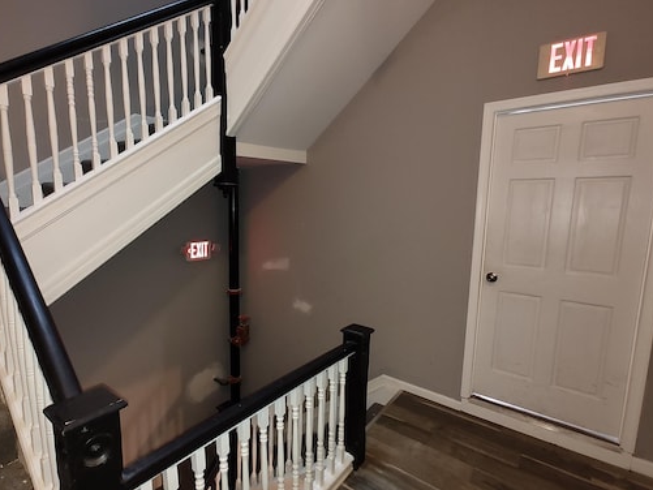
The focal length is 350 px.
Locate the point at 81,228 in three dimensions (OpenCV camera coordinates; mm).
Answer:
(-1210, -81, 1602)

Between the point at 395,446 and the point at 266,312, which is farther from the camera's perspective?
the point at 266,312

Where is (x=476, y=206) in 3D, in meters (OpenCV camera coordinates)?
(0.91, -0.24, 2.26)

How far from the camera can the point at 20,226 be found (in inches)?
54.9

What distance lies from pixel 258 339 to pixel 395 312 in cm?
155

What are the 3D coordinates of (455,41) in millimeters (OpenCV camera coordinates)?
(787, -1272, 2277)

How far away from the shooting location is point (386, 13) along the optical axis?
2.16 metres

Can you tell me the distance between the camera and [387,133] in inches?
99.8

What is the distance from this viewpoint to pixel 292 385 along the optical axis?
1.47m

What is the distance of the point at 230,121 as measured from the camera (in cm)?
216

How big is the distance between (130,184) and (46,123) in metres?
1.12

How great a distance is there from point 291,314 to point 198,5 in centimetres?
241

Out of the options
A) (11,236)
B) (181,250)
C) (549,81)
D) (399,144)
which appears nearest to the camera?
(11,236)

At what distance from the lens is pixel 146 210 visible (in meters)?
1.85

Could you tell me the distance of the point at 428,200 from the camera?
242 cm

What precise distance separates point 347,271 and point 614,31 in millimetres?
2014

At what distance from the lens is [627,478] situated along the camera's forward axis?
189 cm

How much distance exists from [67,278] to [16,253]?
0.73 m

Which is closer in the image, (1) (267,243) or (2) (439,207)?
(2) (439,207)

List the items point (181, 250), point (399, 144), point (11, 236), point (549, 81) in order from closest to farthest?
point (11, 236)
point (549, 81)
point (399, 144)
point (181, 250)

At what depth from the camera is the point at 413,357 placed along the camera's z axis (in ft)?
8.39

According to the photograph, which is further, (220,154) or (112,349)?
(112,349)

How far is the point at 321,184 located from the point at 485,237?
1291 mm
